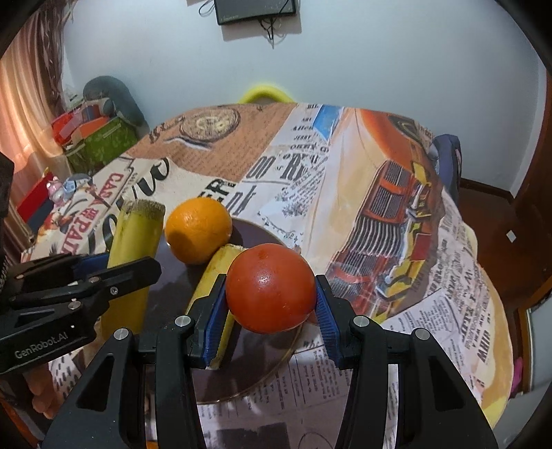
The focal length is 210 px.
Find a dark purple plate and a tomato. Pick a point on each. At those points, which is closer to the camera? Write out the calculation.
Dark purple plate: at (252, 357), depth ~ 14.1 cm
Tomato: at (271, 287), depth ~ 9.1 cm
Compare the depths: 9.1 < 14.1
Answer: tomato
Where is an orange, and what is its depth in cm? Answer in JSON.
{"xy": [198, 226], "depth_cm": 17.2}
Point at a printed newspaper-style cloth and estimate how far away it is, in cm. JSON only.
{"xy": [345, 184], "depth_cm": 25.1}
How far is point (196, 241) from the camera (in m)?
0.17
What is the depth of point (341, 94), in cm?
93.5
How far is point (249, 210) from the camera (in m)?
0.26
